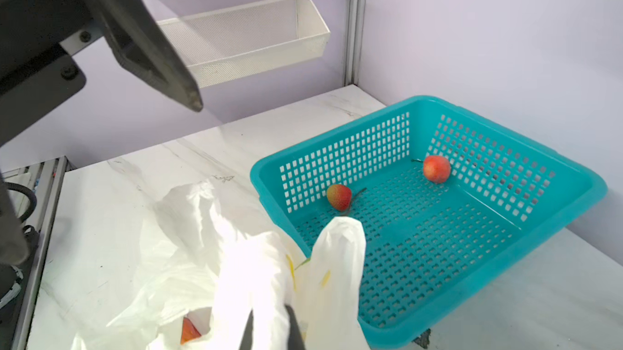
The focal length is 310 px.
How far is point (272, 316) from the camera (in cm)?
7.6
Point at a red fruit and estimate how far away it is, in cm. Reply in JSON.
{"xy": [436, 165], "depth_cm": 48.8}
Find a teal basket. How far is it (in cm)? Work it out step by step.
Location: (448, 234)
Edge pixels: (372, 113), (495, 277)
Apparent size = √((495 − 372)² + (277 − 113)²) = 205 px
Actual size ≈ 27.1 cm
Depth = focal length × actual size ÷ apparent size = 310 × 27.1 ÷ 205 = 41.0 cm
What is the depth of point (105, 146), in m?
0.693
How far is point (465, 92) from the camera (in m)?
0.544
